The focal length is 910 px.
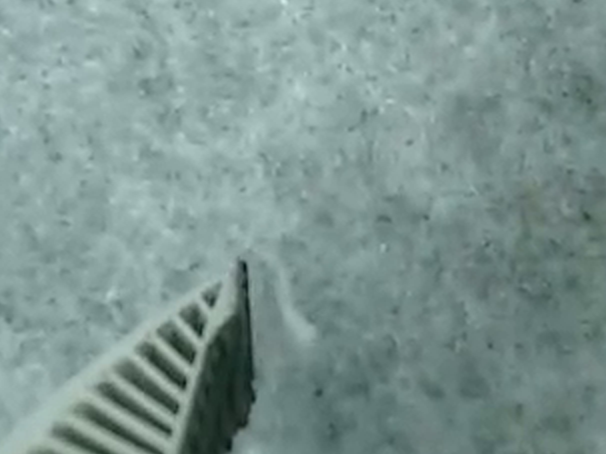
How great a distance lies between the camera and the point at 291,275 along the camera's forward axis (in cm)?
13.9

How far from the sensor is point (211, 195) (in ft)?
0.443

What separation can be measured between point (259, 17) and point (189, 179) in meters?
0.026

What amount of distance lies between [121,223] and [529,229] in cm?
6.5

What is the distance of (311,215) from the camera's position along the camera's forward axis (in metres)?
0.139

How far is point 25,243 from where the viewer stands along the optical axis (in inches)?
5.12

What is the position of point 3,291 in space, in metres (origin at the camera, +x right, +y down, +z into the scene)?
(-0.042, 0.009, 0.130)

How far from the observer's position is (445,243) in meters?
0.144

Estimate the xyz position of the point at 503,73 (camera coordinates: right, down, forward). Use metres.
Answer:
(0.032, -0.025, 0.143)

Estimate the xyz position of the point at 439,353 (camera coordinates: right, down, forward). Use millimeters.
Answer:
(22, 20, 146)

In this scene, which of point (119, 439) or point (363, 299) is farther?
point (363, 299)

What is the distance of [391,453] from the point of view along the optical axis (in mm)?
146

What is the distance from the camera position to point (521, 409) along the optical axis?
150mm

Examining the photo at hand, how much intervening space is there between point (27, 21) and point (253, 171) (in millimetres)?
38

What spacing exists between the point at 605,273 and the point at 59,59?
9.3cm

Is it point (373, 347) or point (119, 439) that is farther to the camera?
point (373, 347)

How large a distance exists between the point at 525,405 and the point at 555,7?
0.065m

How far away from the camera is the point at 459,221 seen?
144 millimetres

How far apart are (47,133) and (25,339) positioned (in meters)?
0.029

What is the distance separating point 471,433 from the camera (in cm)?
14.8

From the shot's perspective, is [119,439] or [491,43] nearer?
[119,439]
